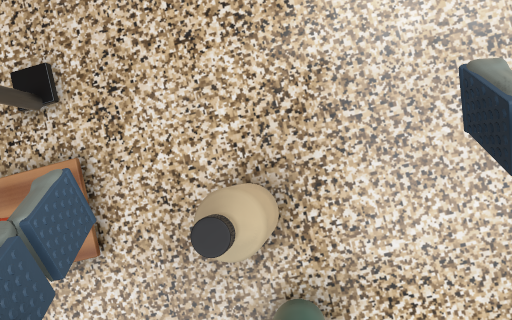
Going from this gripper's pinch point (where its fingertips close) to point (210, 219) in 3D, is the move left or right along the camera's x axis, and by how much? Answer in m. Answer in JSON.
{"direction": "left", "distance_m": 0.037}

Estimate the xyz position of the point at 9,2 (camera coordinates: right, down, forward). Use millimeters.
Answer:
(-312, -199, 612)

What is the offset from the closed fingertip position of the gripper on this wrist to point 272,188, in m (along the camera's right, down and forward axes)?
(0.017, 0.037, 0.391)

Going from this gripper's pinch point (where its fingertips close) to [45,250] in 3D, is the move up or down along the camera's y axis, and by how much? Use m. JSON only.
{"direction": "down", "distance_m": 0.032}

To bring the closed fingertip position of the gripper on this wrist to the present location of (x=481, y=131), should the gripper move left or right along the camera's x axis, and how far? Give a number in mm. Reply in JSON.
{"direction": "right", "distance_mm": 69}

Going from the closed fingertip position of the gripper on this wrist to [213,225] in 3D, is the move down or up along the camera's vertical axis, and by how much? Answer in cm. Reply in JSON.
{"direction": "down", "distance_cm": 5.4}

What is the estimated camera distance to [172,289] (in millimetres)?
578

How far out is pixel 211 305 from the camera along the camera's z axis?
571mm

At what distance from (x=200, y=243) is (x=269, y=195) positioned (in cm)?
17.6

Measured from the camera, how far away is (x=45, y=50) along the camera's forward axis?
0.605m

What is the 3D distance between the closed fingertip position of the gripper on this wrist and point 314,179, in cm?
39.1

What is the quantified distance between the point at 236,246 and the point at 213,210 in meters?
0.037

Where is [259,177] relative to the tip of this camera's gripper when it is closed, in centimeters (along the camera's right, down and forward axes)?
(0.2, 2.5, 39.4)

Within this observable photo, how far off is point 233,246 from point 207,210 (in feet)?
0.131

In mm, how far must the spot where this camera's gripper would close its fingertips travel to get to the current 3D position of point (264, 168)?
393

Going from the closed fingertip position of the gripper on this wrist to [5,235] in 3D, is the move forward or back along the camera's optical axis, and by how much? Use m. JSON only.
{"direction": "back", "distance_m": 0.030}

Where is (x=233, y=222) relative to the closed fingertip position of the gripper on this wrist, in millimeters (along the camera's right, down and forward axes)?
(-21, 57, 233)

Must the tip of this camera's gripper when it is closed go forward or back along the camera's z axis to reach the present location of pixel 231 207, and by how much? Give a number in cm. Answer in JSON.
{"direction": "forward", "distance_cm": 25.1}

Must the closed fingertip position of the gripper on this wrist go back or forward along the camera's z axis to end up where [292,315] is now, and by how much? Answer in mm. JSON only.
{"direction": "forward", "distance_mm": 311}

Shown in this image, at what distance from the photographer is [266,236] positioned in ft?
1.469
